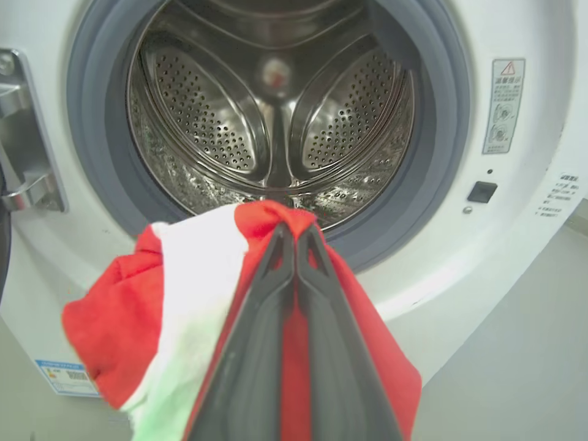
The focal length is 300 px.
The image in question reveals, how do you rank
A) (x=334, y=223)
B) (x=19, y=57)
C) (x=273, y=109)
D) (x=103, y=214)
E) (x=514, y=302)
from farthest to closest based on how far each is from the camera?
(x=514, y=302), (x=273, y=109), (x=334, y=223), (x=103, y=214), (x=19, y=57)

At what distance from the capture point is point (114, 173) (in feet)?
0.915

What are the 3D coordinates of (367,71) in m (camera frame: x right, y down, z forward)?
(0.149, -0.300, 0.597)

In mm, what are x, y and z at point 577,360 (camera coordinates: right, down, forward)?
(732, 363, 736)

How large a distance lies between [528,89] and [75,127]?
0.376m

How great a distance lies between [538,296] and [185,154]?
109.3cm

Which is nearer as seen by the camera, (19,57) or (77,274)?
(19,57)

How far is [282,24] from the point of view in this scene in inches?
20.63

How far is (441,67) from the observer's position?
0.223 meters

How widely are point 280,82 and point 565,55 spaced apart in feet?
1.552

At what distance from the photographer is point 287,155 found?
0.688 meters

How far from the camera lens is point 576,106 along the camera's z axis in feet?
0.740

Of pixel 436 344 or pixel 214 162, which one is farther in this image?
pixel 214 162

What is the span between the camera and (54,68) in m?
0.224

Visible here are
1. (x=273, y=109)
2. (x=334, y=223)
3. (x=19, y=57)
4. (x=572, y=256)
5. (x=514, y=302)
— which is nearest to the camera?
(x=19, y=57)

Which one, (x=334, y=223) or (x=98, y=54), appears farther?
(x=334, y=223)

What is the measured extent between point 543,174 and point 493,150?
5.1 centimetres

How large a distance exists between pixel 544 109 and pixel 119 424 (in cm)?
70.9

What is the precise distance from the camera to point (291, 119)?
64.3 cm

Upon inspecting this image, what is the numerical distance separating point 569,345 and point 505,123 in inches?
34.25

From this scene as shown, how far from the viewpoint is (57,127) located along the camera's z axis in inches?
9.91

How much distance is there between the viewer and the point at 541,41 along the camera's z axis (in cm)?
21.1

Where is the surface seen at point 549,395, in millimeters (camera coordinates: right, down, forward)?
(581, 399, 654)
